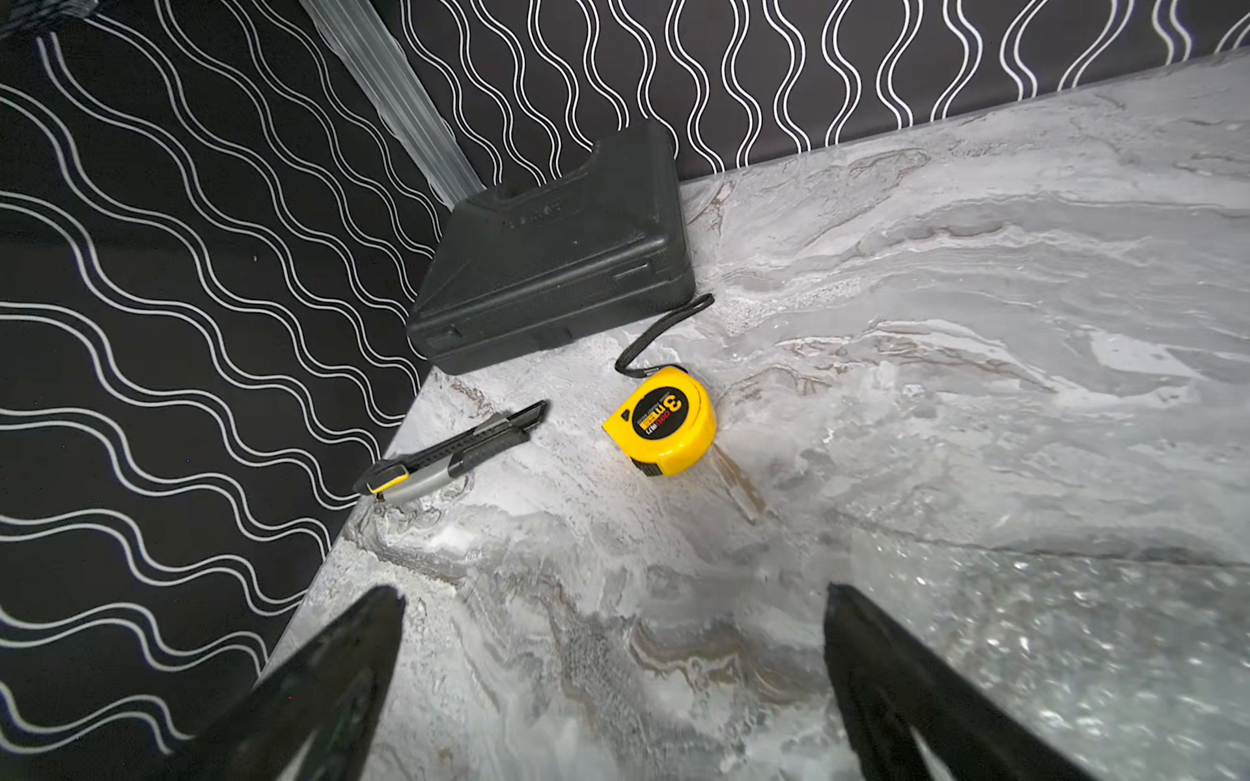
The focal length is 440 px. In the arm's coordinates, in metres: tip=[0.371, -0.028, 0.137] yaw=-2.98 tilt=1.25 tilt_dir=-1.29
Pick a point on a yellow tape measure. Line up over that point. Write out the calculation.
Yellow tape measure: pixel (667, 421)
Where the gripper would land: (723, 714)
Error right in the image ~ -0.004 m
Error up in the image ~ 0.124 m
Image right, in the arm's axes = (cos(yaw), sin(yaw)) = (cos(-2.98), sin(-2.98)) = (-0.987, -0.161)
Image up, in the arm's axes = (-sin(yaw), cos(yaw)) = (0.161, -0.987)
Move = error right * image right + error up * image up = -0.004 * (-0.987, -0.161) + 0.124 * (0.161, -0.987) = (0.024, -0.122) m
Goal = tip + move = (0.371, -0.028) + (0.024, -0.122) = (0.395, -0.150) m
Length of the move = sqrt(0.024**2 + (-0.122)**2) = 0.124 m
Lined up before moving (within 0.02 m)? 0.124 >= 0.02, so no
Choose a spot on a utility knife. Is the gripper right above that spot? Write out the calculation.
Utility knife: pixel (454, 451)
Where the gripper would land: (723, 714)
Error right in the image ~ -0.175 m
Error up in the image ~ 0.160 m
Image right, in the arm's axes = (cos(yaw), sin(yaw)) = (cos(-2.98), sin(-2.98)) = (-0.987, -0.161)
Image up, in the arm's axes = (-sin(yaw), cos(yaw)) = (0.161, -0.987)
Move = error right * image right + error up * image up = -0.175 * (-0.987, -0.161) + 0.160 * (0.161, -0.987) = (0.198, -0.130) m
Goal = tip + move = (0.371, -0.028) + (0.198, -0.130) = (0.569, -0.158) m
Length of the move = sqrt(0.198**2 + (-0.130)**2) = 0.237 m
Lined up (within 0.02 m)? 0.237 >= 0.02, so no
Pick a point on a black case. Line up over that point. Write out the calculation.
Black case: pixel (562, 263)
Where the gripper would land: (723, 714)
Error right in the image ~ -0.063 m
Error up in the image ~ 0.251 m
Image right, in the arm's axes = (cos(yaw), sin(yaw)) = (cos(-2.98), sin(-2.98)) = (-0.987, -0.161)
Image up, in the arm's axes = (-sin(yaw), cos(yaw)) = (0.161, -0.987)
Move = error right * image right + error up * image up = -0.063 * (-0.987, -0.161) + 0.251 * (0.161, -0.987) = (0.103, -0.238) m
Goal = tip + move = (0.371, -0.028) + (0.103, -0.238) = (0.474, -0.266) m
Length of the move = sqrt(0.103**2 + (-0.238)**2) = 0.259 m
Lined up before moving (within 0.02 m)? 0.259 >= 0.02, so no
